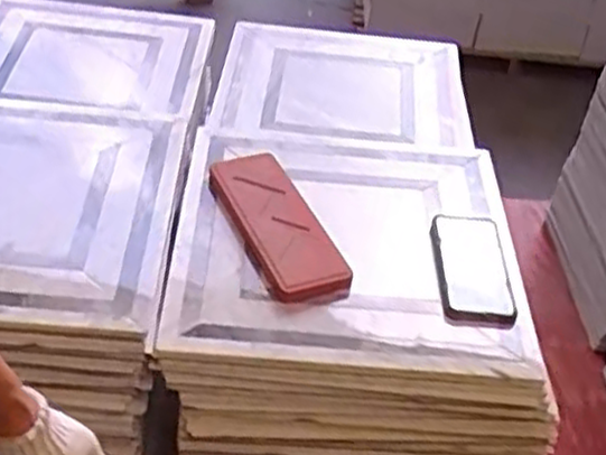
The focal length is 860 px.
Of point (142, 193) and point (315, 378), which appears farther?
point (142, 193)

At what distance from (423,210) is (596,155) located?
1.068m

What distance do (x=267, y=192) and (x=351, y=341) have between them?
0.827 ft

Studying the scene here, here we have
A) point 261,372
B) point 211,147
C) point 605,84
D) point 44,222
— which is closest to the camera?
point 261,372

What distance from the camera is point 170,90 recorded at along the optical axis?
1464 millimetres

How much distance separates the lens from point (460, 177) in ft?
3.796

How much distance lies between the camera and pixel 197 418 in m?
0.903

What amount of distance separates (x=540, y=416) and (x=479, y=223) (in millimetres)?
257

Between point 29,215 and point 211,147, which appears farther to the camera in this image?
point 211,147

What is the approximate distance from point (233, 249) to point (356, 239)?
0.478 feet

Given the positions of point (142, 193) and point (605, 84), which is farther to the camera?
point (605, 84)

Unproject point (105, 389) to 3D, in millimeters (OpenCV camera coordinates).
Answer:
(-209, 172, 905)

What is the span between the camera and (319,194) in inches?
42.78

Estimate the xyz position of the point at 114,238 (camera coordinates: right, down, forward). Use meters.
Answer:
(-0.217, 0.012, 0.983)

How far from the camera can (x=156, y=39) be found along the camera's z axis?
153.5 centimetres

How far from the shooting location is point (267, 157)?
1.133m

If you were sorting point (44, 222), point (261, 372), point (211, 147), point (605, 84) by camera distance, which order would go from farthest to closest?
point (605, 84)
point (211, 147)
point (44, 222)
point (261, 372)

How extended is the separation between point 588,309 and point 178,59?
100.5cm

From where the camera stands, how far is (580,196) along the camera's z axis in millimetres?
1994

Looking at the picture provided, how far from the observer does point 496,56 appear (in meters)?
2.873

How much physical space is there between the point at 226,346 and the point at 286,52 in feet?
2.649

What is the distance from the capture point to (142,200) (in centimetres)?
104.6

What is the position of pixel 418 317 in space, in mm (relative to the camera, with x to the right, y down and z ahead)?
(126, 99, 944)
